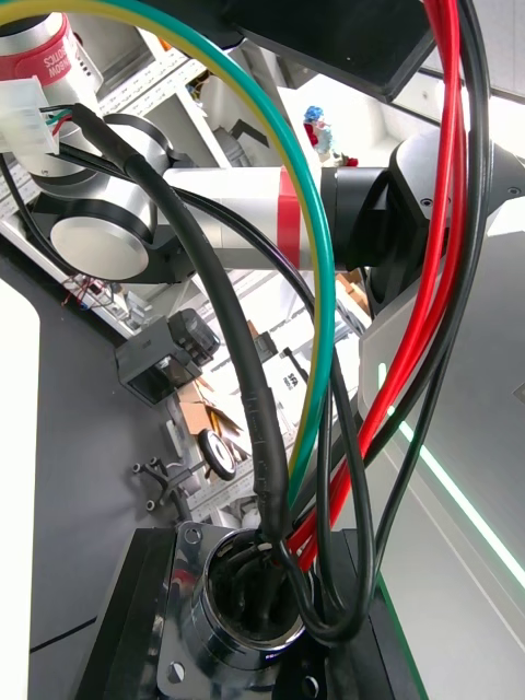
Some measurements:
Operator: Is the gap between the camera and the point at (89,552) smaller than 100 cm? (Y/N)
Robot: N
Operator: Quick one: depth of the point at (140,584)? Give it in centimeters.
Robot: The point at (140,584) sits about 8.7 cm away.
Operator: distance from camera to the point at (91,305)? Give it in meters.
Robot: 2.811 m.
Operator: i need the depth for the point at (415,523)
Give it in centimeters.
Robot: Around 20.3 cm.
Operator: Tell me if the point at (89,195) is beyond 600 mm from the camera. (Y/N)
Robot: N
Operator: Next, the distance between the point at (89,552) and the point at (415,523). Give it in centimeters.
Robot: 176.0 cm or so.
